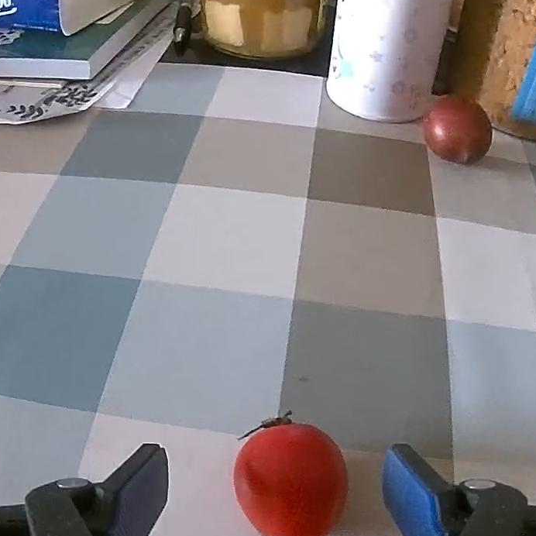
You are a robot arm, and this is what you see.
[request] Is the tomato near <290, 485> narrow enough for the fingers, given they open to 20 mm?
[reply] Nope
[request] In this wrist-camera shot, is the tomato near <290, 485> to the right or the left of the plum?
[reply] Left
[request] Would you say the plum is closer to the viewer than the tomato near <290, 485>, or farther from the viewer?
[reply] Farther
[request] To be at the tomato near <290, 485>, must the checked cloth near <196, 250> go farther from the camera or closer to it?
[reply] Closer
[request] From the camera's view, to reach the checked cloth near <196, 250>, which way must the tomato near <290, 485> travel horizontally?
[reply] Left
